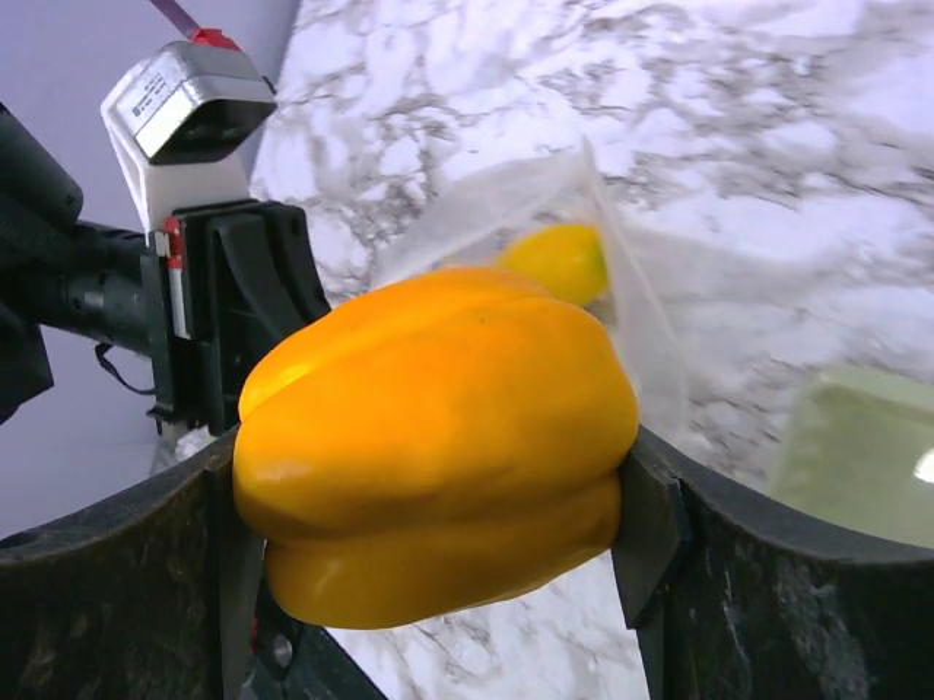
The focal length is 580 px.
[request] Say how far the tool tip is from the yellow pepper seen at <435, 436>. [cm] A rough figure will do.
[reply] 5
